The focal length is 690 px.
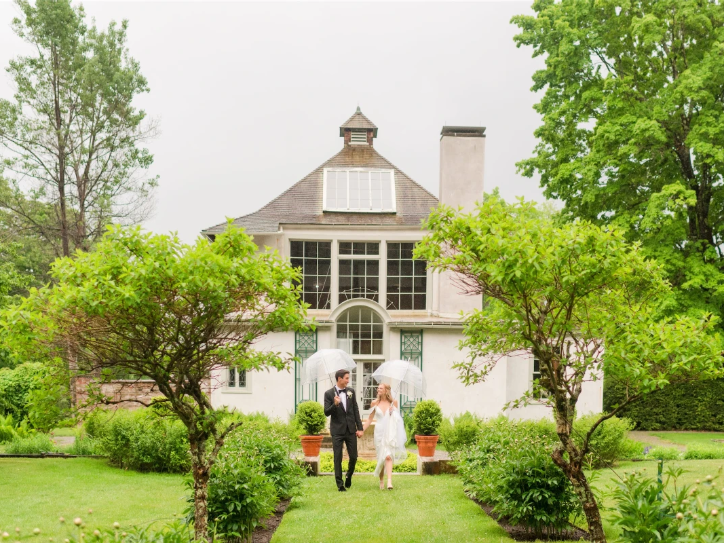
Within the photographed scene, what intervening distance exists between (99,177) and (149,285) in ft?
74.5

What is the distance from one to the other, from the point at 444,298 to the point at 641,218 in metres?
6.00

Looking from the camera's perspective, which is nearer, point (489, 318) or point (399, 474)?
point (489, 318)

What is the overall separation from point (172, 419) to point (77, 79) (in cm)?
2074

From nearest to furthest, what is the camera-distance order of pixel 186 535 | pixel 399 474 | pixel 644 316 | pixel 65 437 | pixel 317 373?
pixel 186 535 → pixel 644 316 → pixel 399 474 → pixel 317 373 → pixel 65 437

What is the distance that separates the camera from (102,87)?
25431 mm

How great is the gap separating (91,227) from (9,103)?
22.5 feet

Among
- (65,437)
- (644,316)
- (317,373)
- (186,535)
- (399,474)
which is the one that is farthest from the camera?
(65,437)

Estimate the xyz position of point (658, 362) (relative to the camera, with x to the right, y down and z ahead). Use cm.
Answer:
(300, 92, 703)

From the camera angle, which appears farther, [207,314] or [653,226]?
[653,226]

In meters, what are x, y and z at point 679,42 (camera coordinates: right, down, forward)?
(9.04, -6.52, 19.82)

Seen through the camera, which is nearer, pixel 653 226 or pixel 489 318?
pixel 489 318

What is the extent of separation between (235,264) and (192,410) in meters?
1.71

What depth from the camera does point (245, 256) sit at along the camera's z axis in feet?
22.1

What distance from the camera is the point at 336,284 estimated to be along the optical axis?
2196 cm

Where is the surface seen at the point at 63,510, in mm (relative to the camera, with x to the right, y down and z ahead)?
(-4137, 3305, 9579)

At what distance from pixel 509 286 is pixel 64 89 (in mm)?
23550

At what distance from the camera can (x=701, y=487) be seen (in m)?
10.2

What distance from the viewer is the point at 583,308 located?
7796 mm

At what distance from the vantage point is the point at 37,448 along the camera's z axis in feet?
51.4

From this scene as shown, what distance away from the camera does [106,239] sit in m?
6.28

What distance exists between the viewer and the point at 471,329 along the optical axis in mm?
8009

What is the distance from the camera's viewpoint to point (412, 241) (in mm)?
22106
